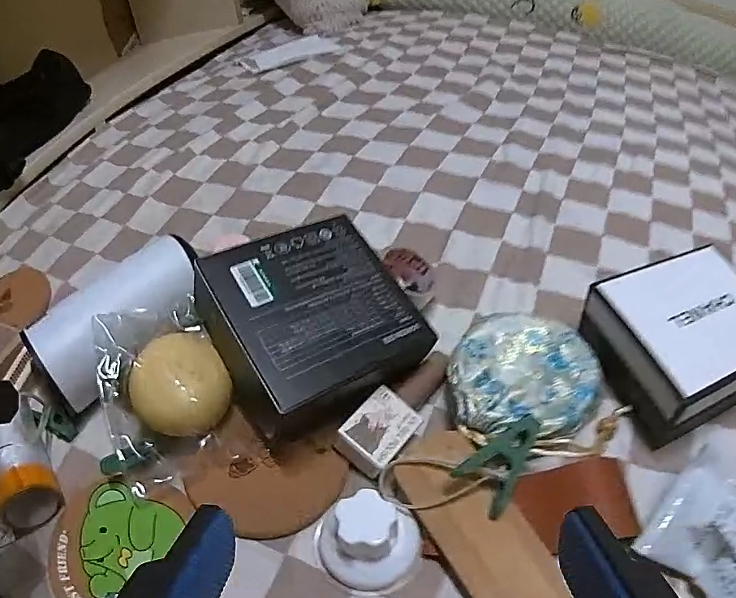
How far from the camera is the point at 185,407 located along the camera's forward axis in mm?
249

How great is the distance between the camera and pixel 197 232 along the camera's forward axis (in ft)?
1.329

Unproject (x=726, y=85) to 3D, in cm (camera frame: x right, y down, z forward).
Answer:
(56.6, -37.9, 61.1)

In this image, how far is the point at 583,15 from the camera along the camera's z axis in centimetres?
71.6

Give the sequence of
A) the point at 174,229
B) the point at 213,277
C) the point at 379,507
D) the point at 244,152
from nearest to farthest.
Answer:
the point at 379,507 < the point at 213,277 < the point at 174,229 < the point at 244,152

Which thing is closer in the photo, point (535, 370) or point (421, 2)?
point (535, 370)

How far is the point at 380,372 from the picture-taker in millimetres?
258

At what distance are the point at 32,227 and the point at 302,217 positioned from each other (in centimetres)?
29.0

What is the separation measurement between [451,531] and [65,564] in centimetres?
20.9

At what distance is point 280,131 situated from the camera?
508mm

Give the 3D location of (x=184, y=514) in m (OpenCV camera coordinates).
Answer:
(-0.099, 0.110, 0.236)

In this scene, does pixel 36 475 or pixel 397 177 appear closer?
pixel 36 475

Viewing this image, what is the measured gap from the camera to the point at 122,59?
77.4 centimetres

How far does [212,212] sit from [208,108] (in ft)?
0.736

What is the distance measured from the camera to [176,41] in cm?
77.2

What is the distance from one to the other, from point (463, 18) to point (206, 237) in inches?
25.66

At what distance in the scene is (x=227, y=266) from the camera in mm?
262

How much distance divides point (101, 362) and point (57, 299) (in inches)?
5.56

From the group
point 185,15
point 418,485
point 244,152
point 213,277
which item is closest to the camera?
point 418,485

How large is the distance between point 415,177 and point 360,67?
11.02 inches

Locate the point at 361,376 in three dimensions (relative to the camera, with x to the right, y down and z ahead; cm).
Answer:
(-0.3, 3.8, 24.7)

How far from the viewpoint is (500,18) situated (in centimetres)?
76.7
